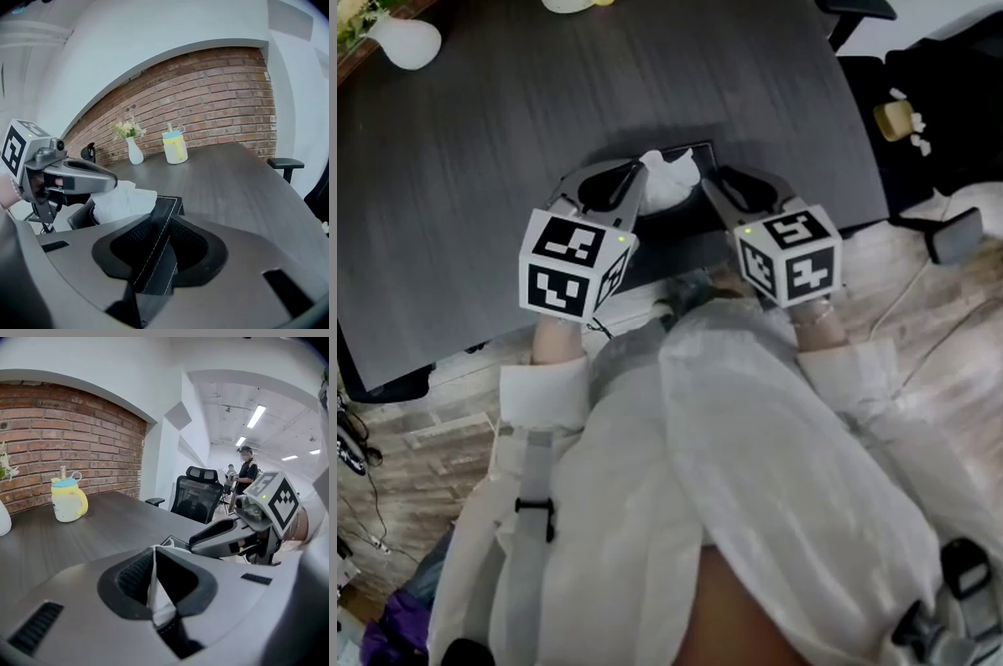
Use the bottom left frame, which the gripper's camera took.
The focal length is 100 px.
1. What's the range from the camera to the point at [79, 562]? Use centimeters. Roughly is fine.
roughly 16 cm
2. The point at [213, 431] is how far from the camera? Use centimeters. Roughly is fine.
roughly 388 cm
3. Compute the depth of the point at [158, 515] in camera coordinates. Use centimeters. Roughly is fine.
roughly 48 cm
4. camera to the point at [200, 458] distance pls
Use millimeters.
roughly 3035 mm
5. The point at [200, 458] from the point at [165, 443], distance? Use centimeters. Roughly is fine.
roughly 261 cm
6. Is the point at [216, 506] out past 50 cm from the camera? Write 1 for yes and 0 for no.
1
